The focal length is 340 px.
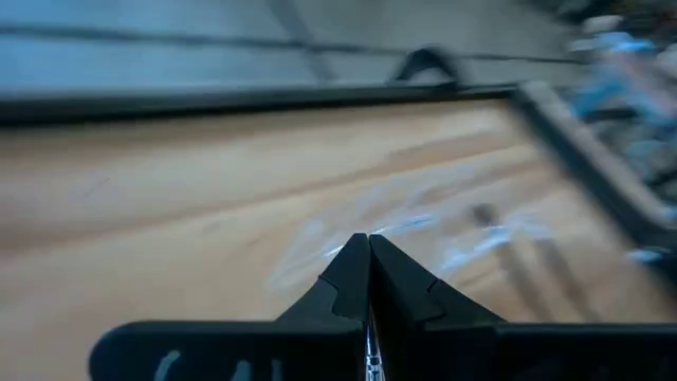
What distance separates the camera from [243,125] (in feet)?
1.056

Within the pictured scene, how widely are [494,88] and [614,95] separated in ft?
3.533

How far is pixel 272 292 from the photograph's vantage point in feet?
0.799

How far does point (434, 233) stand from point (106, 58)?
61.77 inches

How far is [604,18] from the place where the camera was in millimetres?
3695

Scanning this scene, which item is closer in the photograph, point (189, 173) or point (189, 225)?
point (189, 225)

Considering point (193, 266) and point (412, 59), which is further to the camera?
point (412, 59)

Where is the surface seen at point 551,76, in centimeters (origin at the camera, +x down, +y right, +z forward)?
(-112.1, 202.1, 325.5)

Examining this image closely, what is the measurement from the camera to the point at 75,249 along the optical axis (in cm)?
21.0

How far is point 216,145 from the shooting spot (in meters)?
0.297

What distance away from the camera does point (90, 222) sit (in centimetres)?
22.2

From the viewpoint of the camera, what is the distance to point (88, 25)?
4.681ft

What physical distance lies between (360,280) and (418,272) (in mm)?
14

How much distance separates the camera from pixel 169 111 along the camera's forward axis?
286 millimetres

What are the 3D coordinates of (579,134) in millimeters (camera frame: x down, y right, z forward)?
(-102, 413, 588)

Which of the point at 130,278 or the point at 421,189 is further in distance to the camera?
the point at 421,189

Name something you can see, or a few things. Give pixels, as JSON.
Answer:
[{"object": "thin brush", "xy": [369, 355]}]

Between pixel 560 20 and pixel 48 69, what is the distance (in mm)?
5336
